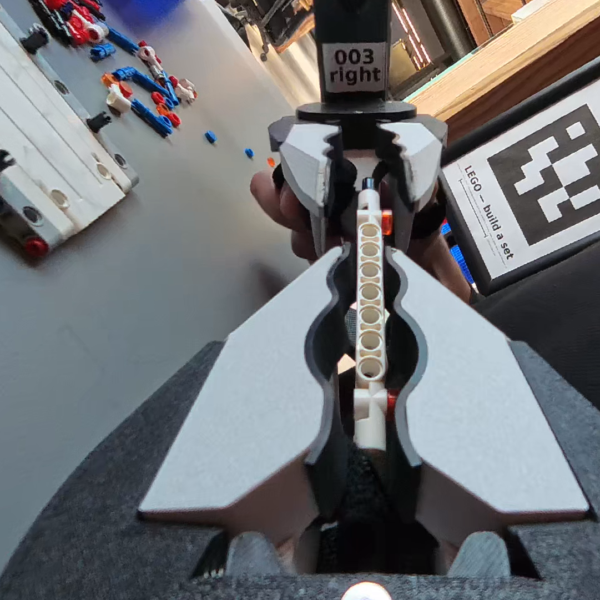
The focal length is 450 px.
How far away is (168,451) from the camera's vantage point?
0.251ft

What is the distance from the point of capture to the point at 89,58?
0.832 ft

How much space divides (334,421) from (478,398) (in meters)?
0.027

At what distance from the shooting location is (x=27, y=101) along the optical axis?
0.584ft

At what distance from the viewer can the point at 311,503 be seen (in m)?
0.071

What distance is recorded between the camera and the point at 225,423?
80mm

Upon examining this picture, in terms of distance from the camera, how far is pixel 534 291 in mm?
284

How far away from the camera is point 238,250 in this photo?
27.7cm

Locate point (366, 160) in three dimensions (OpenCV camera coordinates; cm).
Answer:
(3.9, -7.7, 24.6)

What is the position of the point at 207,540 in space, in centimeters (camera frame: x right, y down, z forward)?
(-1.2, 3.2, 6.3)

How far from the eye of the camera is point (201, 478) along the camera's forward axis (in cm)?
7.1

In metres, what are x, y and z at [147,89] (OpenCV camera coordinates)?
(-0.088, -0.126, 0.288)

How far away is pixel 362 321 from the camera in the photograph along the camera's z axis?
0.119 metres
